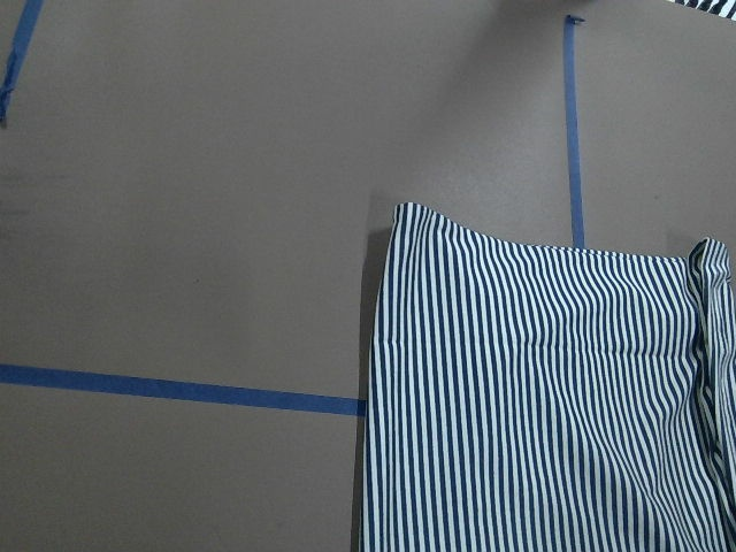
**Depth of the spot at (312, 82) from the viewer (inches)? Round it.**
Roughly 15 inches

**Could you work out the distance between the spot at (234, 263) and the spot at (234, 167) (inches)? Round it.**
Roughly 3 inches

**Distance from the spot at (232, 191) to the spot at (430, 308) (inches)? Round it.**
Roughly 6 inches

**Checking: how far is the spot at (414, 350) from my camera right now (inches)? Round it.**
Roughly 14 inches

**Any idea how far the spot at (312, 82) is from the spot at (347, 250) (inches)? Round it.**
Roughly 5 inches

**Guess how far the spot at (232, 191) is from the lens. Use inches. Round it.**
Roughly 14 inches

